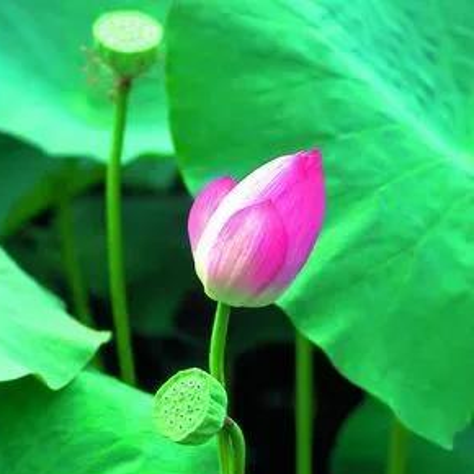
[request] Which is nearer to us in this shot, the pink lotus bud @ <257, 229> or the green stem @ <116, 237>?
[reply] the pink lotus bud
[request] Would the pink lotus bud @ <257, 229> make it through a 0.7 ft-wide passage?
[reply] yes
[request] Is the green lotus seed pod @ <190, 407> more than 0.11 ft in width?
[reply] yes
